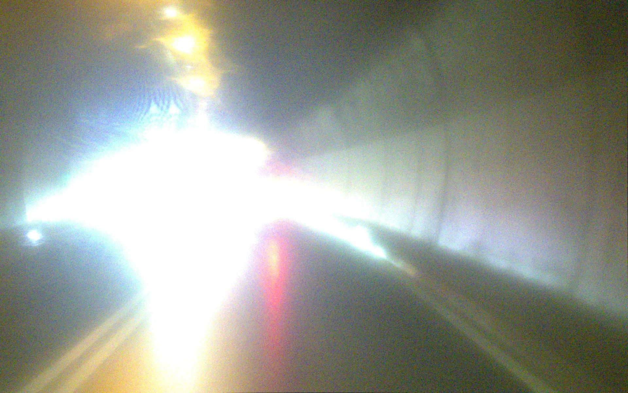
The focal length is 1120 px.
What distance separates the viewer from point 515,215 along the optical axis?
1722cm

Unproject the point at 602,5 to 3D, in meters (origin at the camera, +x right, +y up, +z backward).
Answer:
(3.07, 1.96, -11.82)

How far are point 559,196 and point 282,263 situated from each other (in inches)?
647

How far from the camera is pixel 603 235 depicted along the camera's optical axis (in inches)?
478

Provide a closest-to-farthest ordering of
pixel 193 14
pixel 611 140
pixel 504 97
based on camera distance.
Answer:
pixel 611 140
pixel 504 97
pixel 193 14

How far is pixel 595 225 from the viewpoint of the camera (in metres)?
13.0

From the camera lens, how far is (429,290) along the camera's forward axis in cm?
1510

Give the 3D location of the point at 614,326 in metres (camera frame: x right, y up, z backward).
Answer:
(2.88, -1.26, -10.66)

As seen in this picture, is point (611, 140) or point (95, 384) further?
point (611, 140)

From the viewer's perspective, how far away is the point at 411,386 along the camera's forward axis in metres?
8.26

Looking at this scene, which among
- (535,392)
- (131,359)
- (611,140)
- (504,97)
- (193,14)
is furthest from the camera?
(193,14)

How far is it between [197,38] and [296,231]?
5739mm

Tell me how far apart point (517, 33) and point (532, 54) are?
823 millimetres

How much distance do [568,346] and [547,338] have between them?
0.57m

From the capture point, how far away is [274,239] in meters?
30.3

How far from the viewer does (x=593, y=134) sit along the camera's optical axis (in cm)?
1324

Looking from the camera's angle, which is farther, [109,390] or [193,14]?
[193,14]

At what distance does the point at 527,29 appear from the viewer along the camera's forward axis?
15.6 m

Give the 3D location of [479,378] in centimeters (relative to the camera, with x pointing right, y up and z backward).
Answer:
(134, -148, -901)

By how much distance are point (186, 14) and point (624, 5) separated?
13569mm

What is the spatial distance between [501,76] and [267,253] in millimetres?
13355

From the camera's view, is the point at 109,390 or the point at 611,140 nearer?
the point at 109,390

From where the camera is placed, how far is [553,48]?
14.6m
